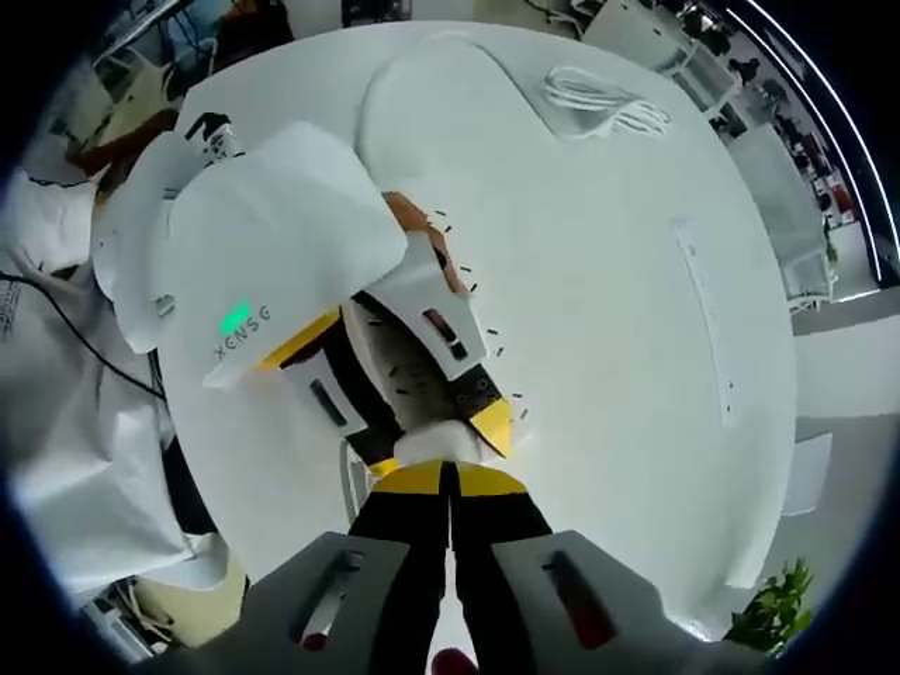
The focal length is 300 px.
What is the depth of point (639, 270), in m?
0.257
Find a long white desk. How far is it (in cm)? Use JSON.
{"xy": [620, 322], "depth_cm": 24.4}
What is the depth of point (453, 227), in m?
0.223
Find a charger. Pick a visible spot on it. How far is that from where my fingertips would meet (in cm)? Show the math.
Where the fingertips would meet: pixel (475, 456), depth ≈ 12.8 cm
Charger: pixel (425, 445), depth ≈ 13.9 cm
Ahead = object depth - fingertip depth = 13.9 - 12.8 = 1.1 cm
Right of the fingertips ≈ -2.4 cm
Down from the fingertips ≈ -0.2 cm
Distance = sqrt(ahead^2 + right^2 + down^2) = sqrt(1.1^2 + (-2.4)^2 + (-0.2)^2) = 2.6 cm
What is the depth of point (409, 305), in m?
0.123
